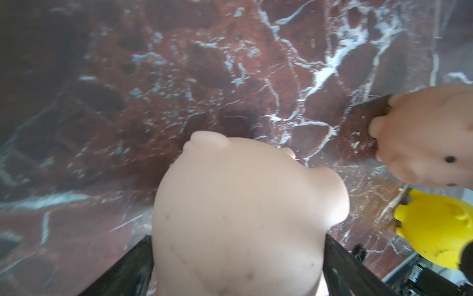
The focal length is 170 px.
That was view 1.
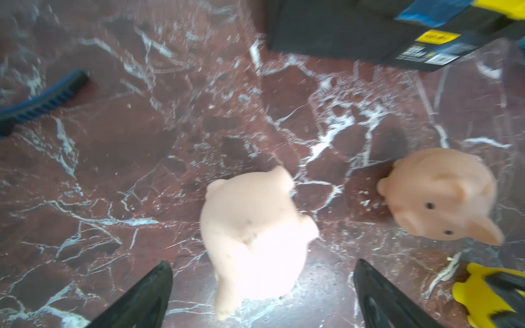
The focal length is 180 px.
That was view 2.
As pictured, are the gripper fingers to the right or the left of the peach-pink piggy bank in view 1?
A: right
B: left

B

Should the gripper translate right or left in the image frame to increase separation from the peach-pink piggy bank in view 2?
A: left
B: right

A

